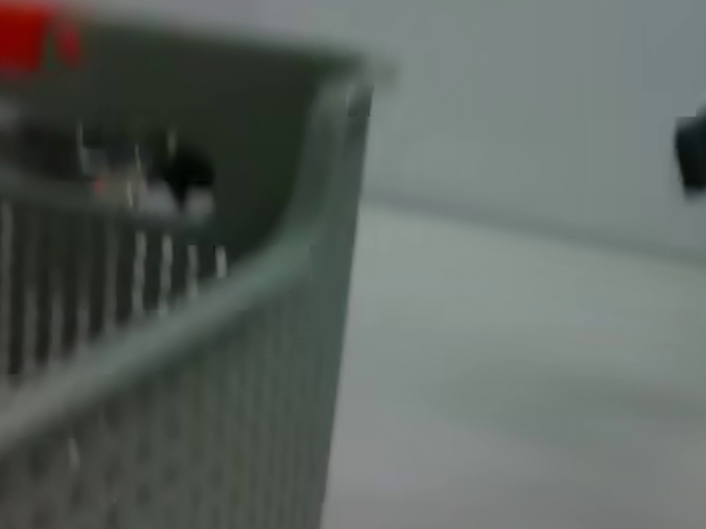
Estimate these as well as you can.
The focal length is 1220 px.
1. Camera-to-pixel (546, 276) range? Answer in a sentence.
In camera coordinates, pixel (546, 276) has a depth of 78.8 centimetres.
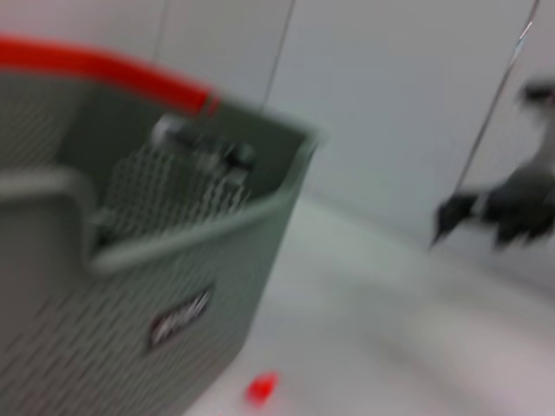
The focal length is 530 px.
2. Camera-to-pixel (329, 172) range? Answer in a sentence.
In camera coordinates, pixel (329, 172) has a depth of 98.2 centimetres.
